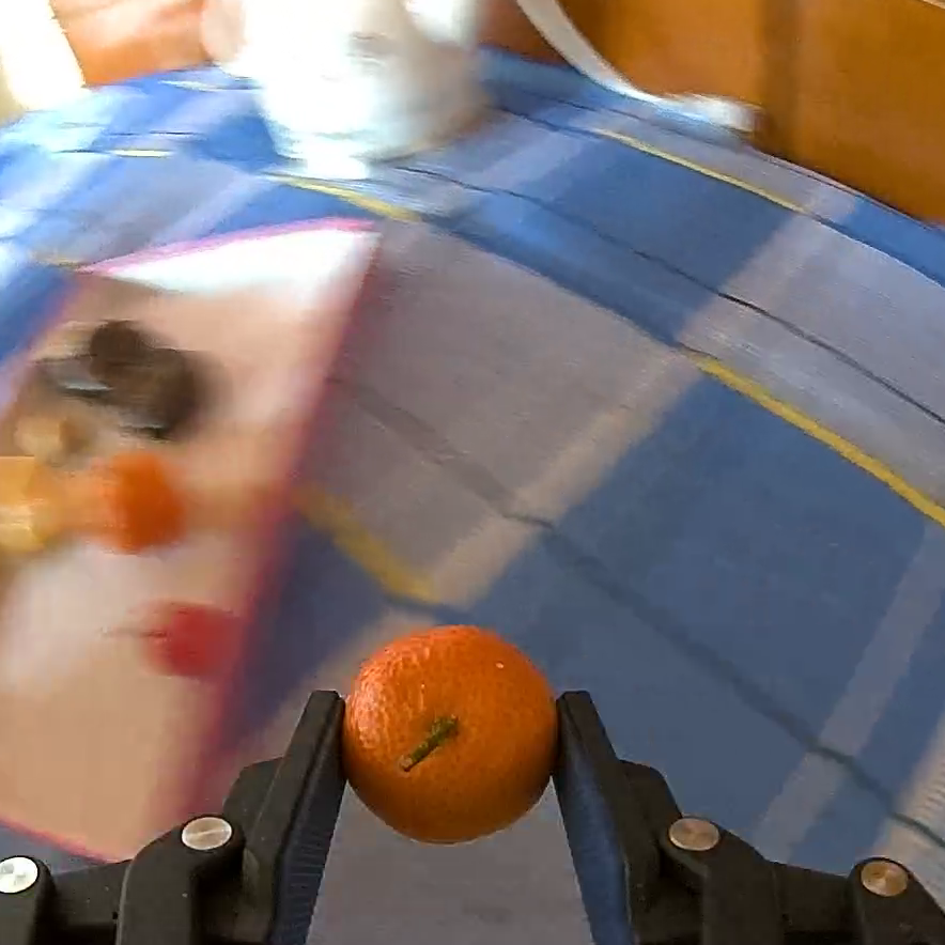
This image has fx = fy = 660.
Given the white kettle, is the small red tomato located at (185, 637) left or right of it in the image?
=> Left
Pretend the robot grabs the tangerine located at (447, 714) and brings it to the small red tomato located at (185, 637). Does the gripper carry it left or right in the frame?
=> Left
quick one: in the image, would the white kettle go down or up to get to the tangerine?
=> Down
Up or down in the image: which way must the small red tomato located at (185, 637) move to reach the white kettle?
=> Up
